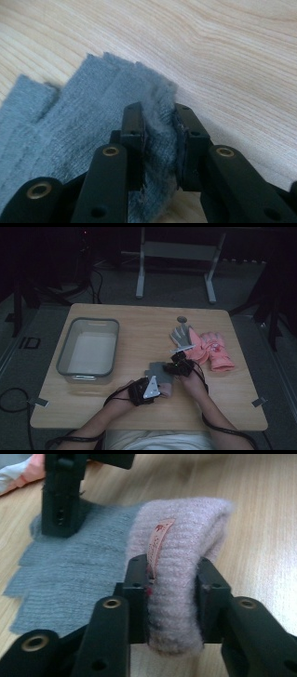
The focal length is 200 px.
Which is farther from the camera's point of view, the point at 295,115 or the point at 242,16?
the point at 242,16

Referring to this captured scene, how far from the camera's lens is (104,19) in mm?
156

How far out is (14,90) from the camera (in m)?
0.12

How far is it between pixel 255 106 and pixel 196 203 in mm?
65

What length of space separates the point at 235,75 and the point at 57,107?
4.24 inches

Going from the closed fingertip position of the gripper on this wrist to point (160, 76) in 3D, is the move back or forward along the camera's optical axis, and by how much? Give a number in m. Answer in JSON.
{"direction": "forward", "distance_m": 0.019}

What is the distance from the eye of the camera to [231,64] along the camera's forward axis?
0.434 ft

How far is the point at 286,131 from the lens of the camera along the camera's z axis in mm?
115

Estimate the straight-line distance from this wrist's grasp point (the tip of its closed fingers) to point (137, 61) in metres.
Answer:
0.05

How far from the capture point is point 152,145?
0.09 meters

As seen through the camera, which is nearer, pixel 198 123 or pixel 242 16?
pixel 198 123

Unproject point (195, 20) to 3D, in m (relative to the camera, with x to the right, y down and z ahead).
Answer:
(0.034, -0.065, 0.147)

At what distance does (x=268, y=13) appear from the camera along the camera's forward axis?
14.3cm

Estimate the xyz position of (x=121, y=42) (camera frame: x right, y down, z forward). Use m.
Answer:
(-0.020, -0.051, 0.147)

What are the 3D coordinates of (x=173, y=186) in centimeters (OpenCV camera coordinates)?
(1.0, 3.2, 8.6)

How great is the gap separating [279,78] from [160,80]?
0.237 ft

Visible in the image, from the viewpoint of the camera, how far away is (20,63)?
14.9 cm

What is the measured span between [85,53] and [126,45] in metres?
0.03

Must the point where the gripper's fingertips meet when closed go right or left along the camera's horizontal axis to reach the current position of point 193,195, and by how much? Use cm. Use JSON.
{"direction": "right", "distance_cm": 2.2}

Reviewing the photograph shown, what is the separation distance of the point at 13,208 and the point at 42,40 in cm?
14.4

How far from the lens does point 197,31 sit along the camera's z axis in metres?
0.14

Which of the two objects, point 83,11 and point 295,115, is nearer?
point 295,115

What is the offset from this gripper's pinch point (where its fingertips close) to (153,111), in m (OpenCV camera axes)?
(0.001, -0.007, -0.016)

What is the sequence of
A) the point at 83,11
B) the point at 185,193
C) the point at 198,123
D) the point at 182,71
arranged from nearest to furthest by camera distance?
the point at 198,123 < the point at 185,193 < the point at 182,71 < the point at 83,11

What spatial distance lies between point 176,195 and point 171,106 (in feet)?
0.15

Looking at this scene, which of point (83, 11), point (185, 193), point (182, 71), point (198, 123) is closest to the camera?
point (198, 123)

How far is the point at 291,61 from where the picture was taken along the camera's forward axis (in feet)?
0.42
